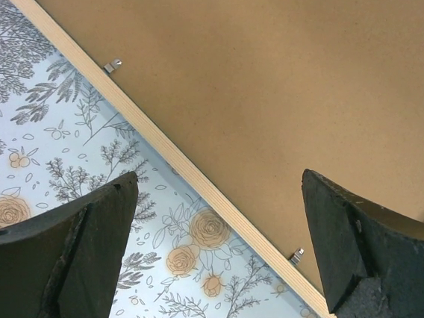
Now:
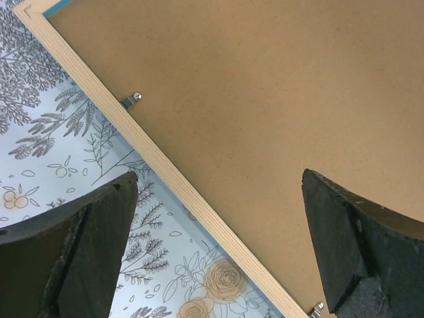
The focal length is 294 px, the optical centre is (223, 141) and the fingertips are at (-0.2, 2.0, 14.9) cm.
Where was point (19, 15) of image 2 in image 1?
out of view
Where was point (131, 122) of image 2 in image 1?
[114, 87]
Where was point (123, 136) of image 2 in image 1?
[108, 101]
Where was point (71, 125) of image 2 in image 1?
[62, 93]
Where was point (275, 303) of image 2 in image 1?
[258, 251]
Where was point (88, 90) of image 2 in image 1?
[74, 61]
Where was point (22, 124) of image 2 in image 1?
[20, 93]
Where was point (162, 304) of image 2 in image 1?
[152, 250]
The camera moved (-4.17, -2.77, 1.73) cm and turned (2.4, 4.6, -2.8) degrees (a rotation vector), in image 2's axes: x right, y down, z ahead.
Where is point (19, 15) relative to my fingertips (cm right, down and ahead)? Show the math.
Match in image 1: out of view, so can't triangulate
Estimated depth ≈ 21.2 cm
Right of the camera ≈ -15.0 cm
Down from the camera ≈ -9.3 cm
From the fingertips = (right, down, depth) - fingertips = (-15.0, -9.3, 21.2) - (-0.2, 2.0, 14.9) = (-14.8, -11.3, 6.3) cm
Between the fingers? no
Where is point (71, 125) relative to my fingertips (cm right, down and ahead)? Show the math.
Match in image 1: (62, 93)
Lens distortion: small
Corrected for the turn = (62, 93) rotated by (-2.4, -4.6, 2.8) degrees = (33, 95)
Disparity in x = 33 - 71 = -38 px
Pixels from centre = 33 - 223 = -190 px
Depth = (focal length * move right - pixels from centre * move ahead) / disparity = (294 * (-4.17) - (-190) * 1.73) / (-38) = (-1225.98 - (-328.7)) / (-38) = -897.28 / (-38) = 23.6 cm
Right of the camera = (x - centre x) * depth / focal length = (71 - 223) * 23.6 / 294 = -12.2 cm
Down from the camera = (y - centre y) * depth / focal length = (125 - 141) * 23.6 / 294 = -1.3 cm
From the fingertips = (right, down, depth) - fingertips = (-12.2, -1.3, 23.6) - (-0.2, 2.0, 14.9) = (-12.0, -3.3, 8.7) cm
Between the fingers? no
